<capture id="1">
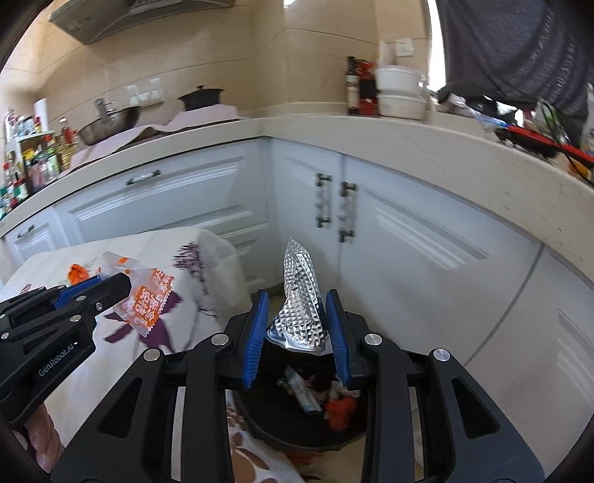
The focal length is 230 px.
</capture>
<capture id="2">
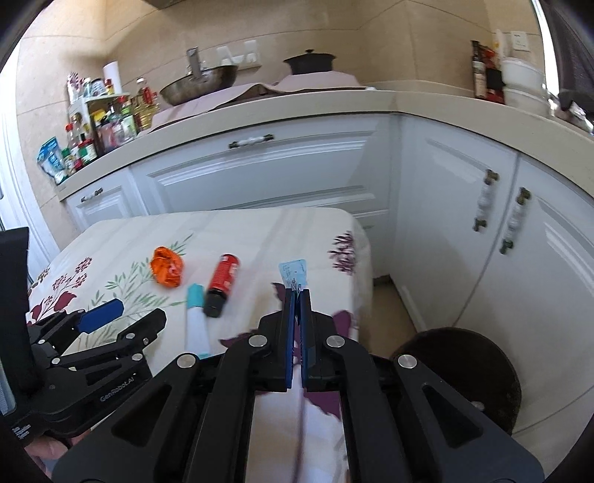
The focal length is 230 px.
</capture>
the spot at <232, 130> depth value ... 0.518 m
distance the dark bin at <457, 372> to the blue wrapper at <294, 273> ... 0.420 m
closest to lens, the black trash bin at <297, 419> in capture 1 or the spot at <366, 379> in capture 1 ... the spot at <366, 379> in capture 1
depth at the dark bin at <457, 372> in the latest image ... 0.307 m
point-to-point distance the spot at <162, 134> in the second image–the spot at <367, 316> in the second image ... 0.688 m
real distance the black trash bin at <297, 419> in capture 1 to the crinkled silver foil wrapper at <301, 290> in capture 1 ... 0.386 m
